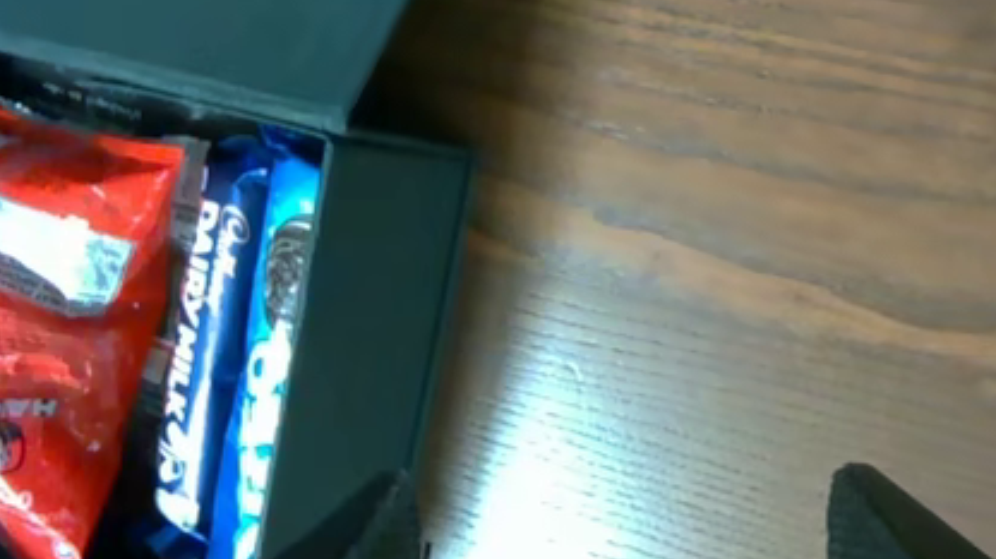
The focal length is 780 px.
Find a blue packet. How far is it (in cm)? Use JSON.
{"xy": [202, 377], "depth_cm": 24.4}
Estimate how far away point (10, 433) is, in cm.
23.5
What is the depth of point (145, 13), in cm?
20.0
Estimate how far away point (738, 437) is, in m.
0.244
